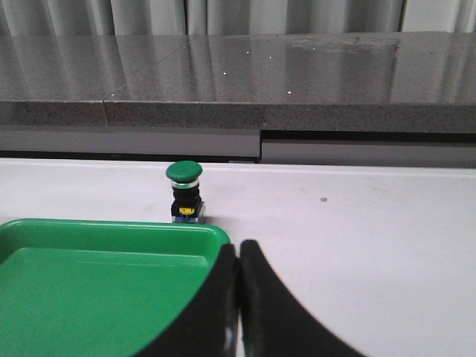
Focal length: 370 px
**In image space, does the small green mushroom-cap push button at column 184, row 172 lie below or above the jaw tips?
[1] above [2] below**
[1]

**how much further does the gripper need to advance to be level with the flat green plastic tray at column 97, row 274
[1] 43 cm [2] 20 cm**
[2]

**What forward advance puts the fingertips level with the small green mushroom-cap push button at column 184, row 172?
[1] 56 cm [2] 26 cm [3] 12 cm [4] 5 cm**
[2]

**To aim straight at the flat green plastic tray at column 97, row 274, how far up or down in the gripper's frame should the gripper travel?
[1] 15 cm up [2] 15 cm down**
[2]

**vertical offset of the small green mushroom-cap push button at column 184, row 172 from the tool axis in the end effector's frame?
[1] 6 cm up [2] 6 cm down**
[2]

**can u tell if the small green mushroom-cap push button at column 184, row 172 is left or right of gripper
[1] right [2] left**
[2]

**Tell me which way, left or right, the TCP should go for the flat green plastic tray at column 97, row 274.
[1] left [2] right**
[1]

